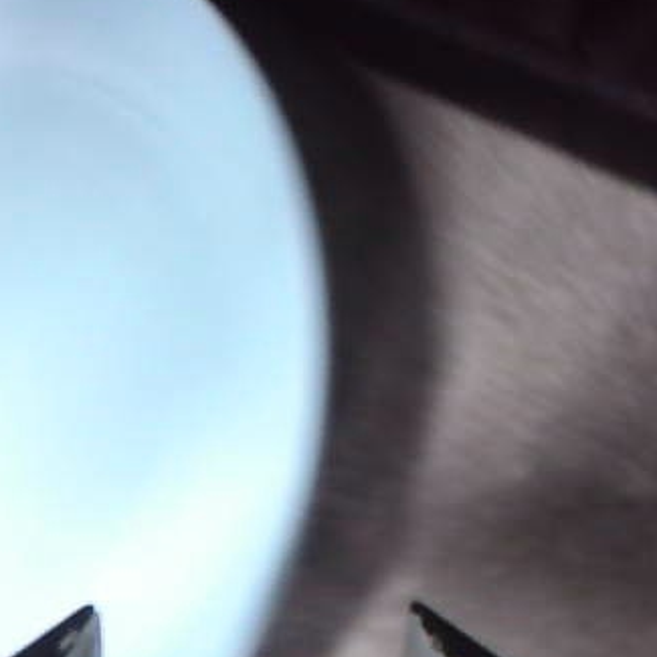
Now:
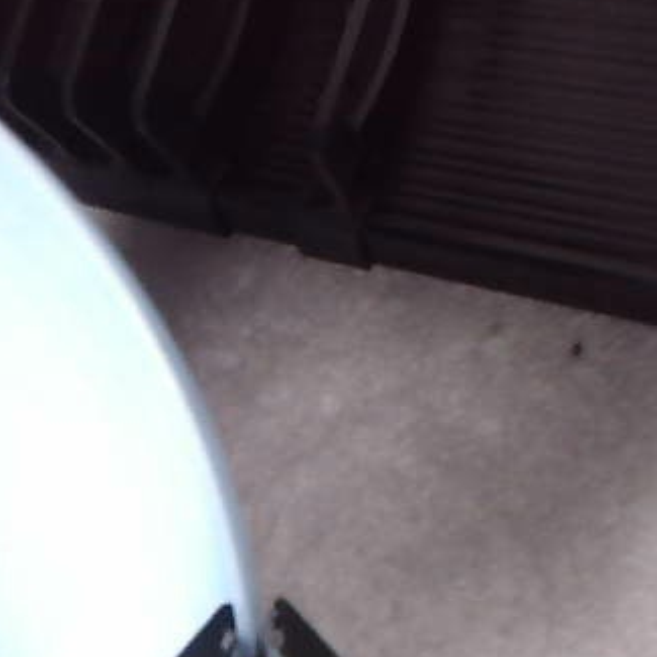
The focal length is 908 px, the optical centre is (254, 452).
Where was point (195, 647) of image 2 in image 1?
on the gripper
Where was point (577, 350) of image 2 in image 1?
out of view
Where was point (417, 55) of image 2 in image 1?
out of view
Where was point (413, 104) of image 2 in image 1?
out of view
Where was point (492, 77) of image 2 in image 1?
out of view
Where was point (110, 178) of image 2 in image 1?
[430, 21]
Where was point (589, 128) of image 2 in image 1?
out of view
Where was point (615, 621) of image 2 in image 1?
out of view
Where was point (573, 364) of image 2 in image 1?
out of view
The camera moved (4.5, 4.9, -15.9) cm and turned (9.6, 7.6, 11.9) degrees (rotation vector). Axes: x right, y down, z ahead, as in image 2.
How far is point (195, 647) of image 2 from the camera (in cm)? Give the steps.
Match in image 1: it moves with the camera, so can't triangulate
Depth by eye: about 11.3 cm
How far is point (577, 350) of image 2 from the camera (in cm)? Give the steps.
Match in image 1: out of view, so can't triangulate
Depth by eye: about 26.9 cm
